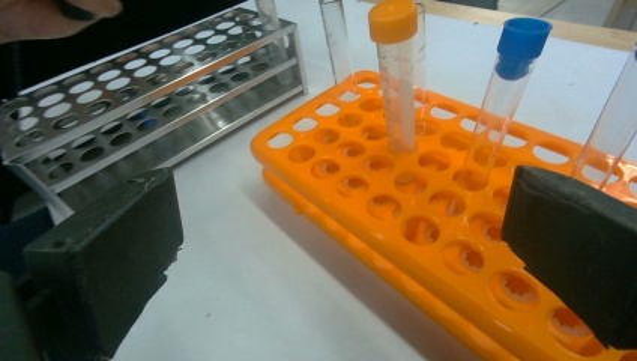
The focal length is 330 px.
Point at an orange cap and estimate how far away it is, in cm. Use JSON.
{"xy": [392, 21], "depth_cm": 13.5}
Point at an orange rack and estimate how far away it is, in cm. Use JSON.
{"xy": [415, 223], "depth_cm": 16.4}
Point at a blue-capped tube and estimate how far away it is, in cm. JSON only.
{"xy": [525, 32], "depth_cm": 11.8}
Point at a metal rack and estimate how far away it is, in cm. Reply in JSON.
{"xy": [144, 86], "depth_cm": 25.1}
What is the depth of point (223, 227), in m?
0.237
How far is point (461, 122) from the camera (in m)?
0.229
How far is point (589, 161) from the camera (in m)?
0.151
